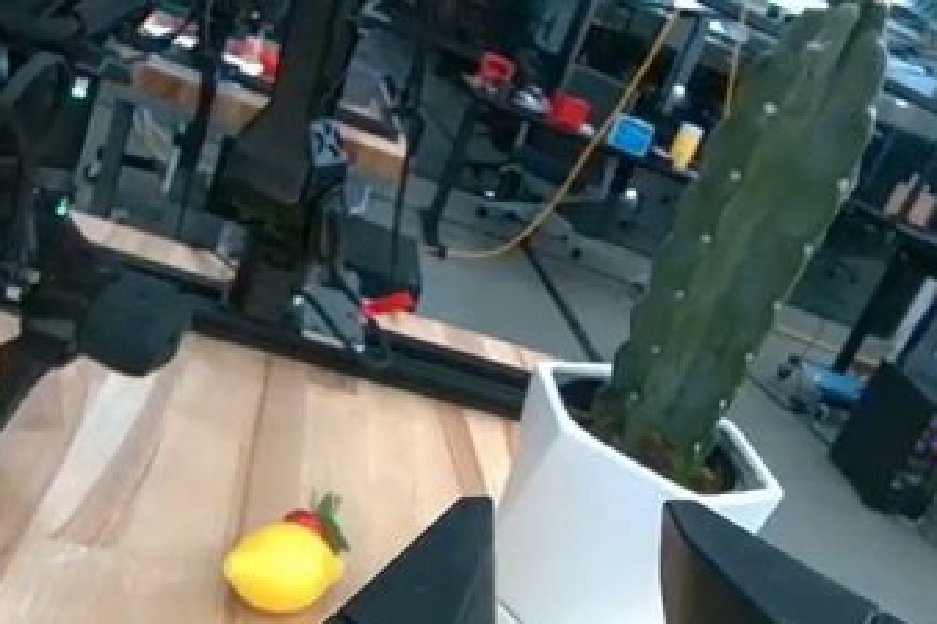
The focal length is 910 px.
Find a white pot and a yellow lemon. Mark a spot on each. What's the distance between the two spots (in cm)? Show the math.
White pot: pixel (579, 509), depth ≈ 44.2 cm
Yellow lemon: pixel (283, 567), depth ≈ 43.0 cm
Gap across the image ≈ 14.4 cm
Depth gap = 44.2 - 43.0 = 1.2 cm
Total distance = sqrt(gap across the image^2 + depth gap^2) = sqrt(14.4^2 + 1.2^2) = 14.4 cm
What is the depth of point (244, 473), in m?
0.55
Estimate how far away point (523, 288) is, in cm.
426.2
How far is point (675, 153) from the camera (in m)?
4.41
